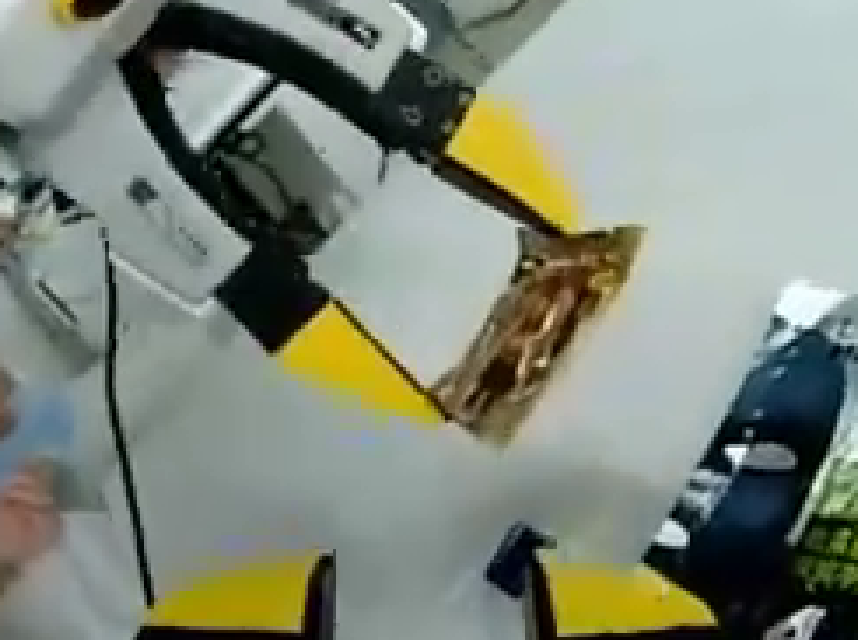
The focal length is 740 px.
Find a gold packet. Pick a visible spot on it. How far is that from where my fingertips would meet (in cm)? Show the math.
Where the fingertips would meet: at (494, 533), depth ≈ 12.8 cm
Gold packet: at (572, 278), depth ≈ 18.7 cm
Ahead = object depth - fingertip depth = 18.7 - 12.8 = 5.9 cm
Right of the fingertips ≈ 2.4 cm
Down from the fingertips ≈ -4.3 cm
Straight-line distance = √(ahead² + right² + down²) = √(5.9² + 2.4² + (-4.3)²) = 7.7 cm
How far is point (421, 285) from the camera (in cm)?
41.7
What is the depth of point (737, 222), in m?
0.290
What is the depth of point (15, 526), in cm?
61.8
